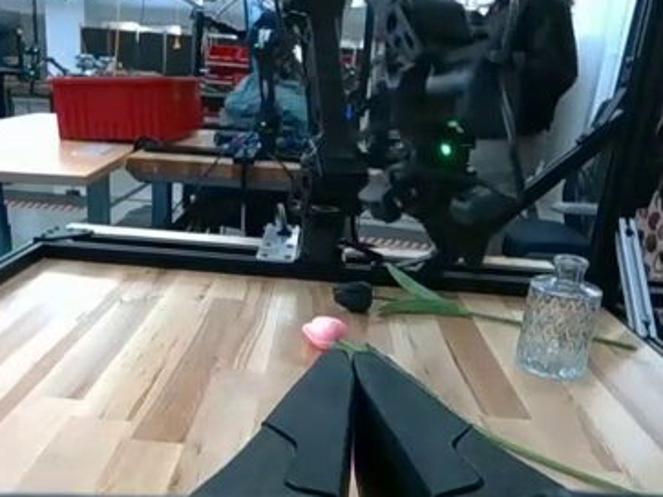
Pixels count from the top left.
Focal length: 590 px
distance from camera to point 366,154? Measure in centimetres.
Approximately 73.3 cm.
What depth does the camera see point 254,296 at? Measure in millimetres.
Approximately 685 mm.
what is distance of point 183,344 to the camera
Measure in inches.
Approximately 21.7 in.
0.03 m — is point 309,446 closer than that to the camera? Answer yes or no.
No.
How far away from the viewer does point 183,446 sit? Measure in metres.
Approximately 0.398 m.
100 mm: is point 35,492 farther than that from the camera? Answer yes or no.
Yes.
